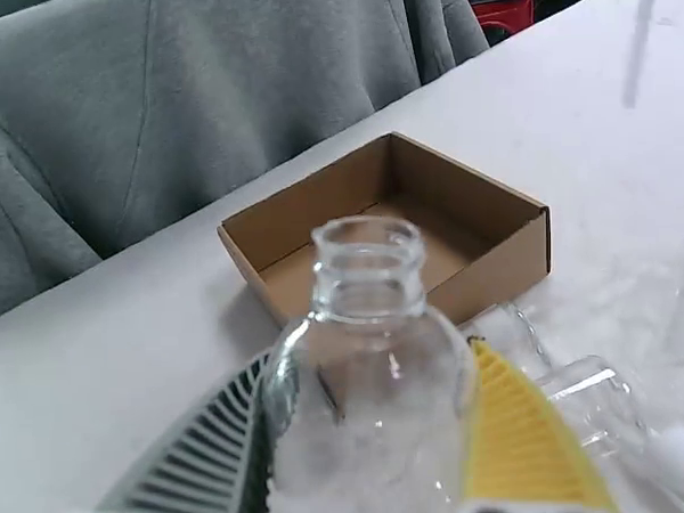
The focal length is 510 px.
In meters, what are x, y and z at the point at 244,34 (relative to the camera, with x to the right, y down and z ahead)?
(-0.088, -0.200, 0.468)

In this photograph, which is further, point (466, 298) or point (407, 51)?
point (407, 51)

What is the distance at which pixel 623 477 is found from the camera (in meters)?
0.24

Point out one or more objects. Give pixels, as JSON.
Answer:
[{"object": "clear bottle", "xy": [365, 261]}]

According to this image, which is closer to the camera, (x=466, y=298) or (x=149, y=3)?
(x=466, y=298)

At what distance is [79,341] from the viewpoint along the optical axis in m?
0.44

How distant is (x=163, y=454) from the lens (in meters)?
0.09

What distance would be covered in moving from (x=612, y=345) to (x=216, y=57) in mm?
395

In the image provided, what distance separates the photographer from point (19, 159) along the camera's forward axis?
17.89 inches

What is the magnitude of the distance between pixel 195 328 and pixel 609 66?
1.591 ft

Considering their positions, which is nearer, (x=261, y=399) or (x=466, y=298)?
(x=261, y=399)

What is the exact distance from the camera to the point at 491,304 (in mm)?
327

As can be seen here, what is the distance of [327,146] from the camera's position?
56.2cm

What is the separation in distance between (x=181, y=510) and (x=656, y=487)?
237 mm

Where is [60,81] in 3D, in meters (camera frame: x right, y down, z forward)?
(-0.232, -0.144, 0.430)

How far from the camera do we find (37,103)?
0.43 m

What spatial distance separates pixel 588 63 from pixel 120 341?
0.54m

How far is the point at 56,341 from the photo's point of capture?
1.461 feet
